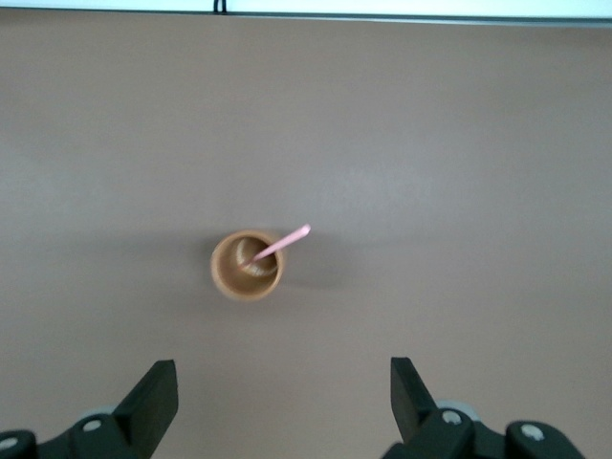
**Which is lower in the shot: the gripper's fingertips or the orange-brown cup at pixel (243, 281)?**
In the shot, the gripper's fingertips appear lower than the orange-brown cup at pixel (243, 281).

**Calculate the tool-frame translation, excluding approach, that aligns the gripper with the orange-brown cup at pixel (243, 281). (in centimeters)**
Move the gripper 7.2 cm left and 4.5 cm down.

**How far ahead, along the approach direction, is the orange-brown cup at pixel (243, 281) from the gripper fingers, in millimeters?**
Close to 325 mm.

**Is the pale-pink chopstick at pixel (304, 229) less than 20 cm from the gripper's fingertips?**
No

